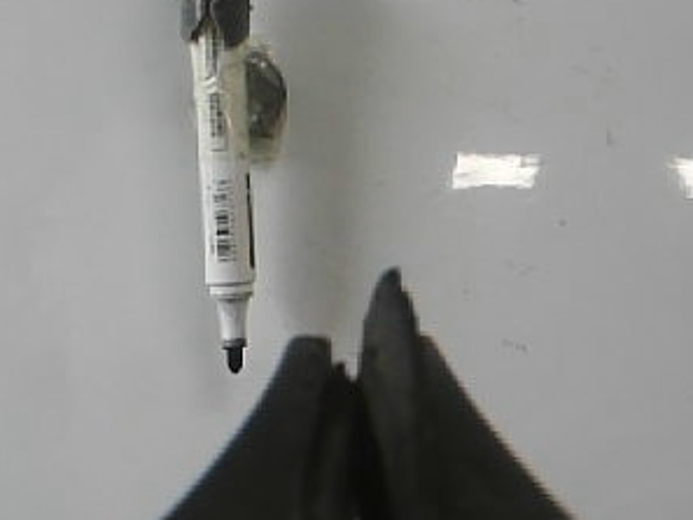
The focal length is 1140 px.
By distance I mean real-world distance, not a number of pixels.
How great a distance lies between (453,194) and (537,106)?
0.039 metres

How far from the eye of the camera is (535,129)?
0.356 meters

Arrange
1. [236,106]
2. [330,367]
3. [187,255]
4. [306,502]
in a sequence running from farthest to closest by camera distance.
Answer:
1. [187,255]
2. [236,106]
3. [330,367]
4. [306,502]

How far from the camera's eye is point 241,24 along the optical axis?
33.5 centimetres

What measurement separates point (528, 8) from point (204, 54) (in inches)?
4.12

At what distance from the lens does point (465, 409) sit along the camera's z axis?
0.100 meters

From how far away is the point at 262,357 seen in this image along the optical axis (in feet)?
1.173

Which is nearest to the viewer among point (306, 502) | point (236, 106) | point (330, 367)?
point (306, 502)

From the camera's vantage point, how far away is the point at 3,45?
363 millimetres

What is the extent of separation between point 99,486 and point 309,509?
0.288 m

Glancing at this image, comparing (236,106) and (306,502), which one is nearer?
(306,502)

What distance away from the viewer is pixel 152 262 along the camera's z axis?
1.180 ft

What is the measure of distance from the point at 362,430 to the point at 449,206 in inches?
9.76

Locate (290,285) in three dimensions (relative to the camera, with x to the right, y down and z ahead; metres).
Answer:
(-0.017, 0.008, 0.358)

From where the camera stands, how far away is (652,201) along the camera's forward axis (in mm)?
353

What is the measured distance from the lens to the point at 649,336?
35.1cm

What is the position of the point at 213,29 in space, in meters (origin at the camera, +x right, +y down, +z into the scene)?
(-0.039, -0.068, 0.331)

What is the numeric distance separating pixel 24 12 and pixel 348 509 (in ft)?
0.980

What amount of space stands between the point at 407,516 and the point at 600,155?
28.0 centimetres

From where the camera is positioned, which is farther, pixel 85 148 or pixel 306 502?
pixel 85 148

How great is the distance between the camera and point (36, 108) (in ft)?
1.189

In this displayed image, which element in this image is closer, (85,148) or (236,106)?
(236,106)

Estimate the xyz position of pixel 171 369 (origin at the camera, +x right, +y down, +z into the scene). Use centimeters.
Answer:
(-5.4, 3.3, 35.8)
